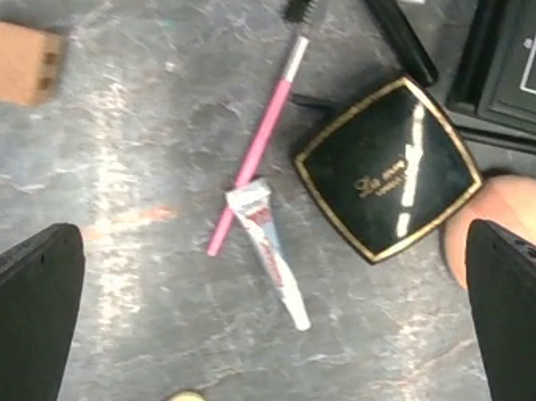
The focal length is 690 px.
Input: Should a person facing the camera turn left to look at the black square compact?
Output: yes
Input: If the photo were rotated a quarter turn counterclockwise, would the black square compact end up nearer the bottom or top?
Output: top
